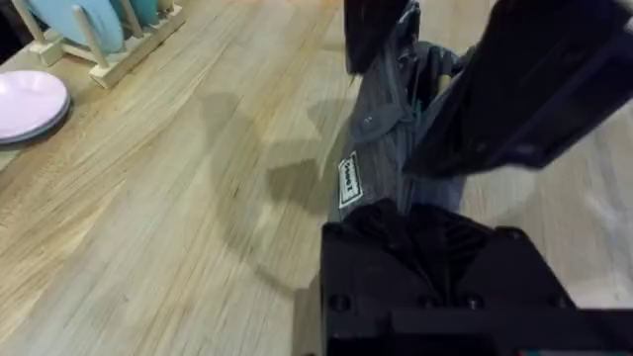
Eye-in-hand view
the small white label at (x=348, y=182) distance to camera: 22.7 cm
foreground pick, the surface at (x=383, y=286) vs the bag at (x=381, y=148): the surface at (x=383, y=286)
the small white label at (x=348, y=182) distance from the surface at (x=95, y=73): 25.1 cm
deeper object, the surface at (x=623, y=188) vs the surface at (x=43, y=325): the surface at (x=623, y=188)
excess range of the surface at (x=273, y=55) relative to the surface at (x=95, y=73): 5.7 cm
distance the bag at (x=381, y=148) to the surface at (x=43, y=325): 22.5 cm
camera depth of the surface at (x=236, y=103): 33.1 cm
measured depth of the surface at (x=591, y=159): 32.8 cm
